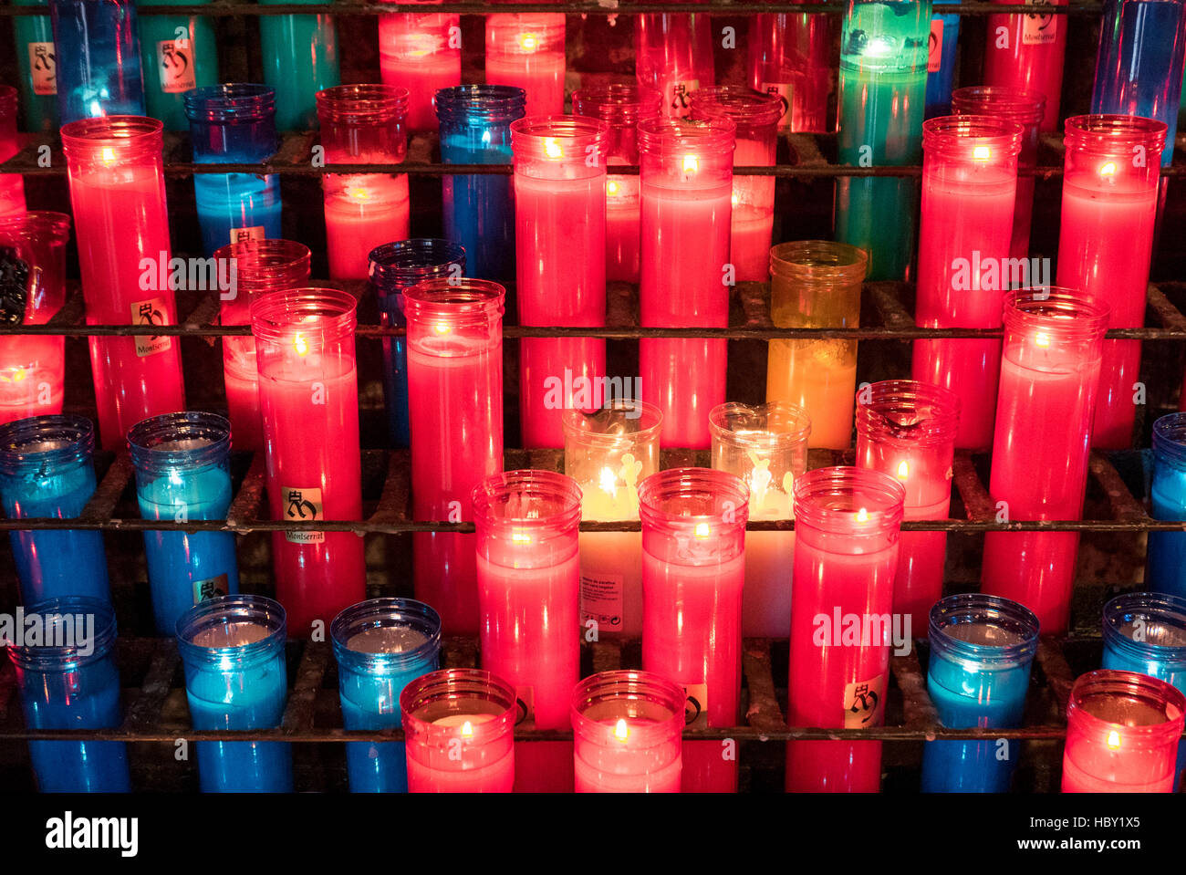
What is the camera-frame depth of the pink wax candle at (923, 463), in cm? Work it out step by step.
Edge pixels: (915, 380), (915, 637)
Real span across the line of sight ~ 37.6 cm
Span in the image = 637 - 380 = 257 px
Focal length ~ 1390 px
Depth = focal length * real span / span in the image = 1390 * 37.6 / 257 = 203.4 cm
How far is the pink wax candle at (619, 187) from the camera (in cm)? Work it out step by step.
Edge pixels: (627, 84), (609, 281)
Real span across the line of sight ~ 30.6 cm
Span in the image = sqrt((627 - 609)**2 + (281 - 84)**2) = 198 px
Depth = focal length * real span / span in the image = 1390 * 30.6 / 198 = 214.8 cm
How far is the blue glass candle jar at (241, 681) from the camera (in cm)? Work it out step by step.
Edge pixels: (229, 594), (238, 792)
Real span across the line of sight ~ 29.1 cm
Span in the image = sqrt((238 - 229)**2 + (792 - 594)**2) = 198 px
Depth = focal length * real span / span in the image = 1390 * 29.1 / 198 = 204.3 cm
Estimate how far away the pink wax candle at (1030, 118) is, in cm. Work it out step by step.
Edge pixels: (1032, 90), (1013, 257)
Real span across the line of sight ~ 25.4 cm
Span in the image = sqrt((1032 - 1013)**2 + (257 - 90)**2) = 168 px
Depth = focal length * real span / span in the image = 1390 * 25.4 / 168 = 210.2 cm
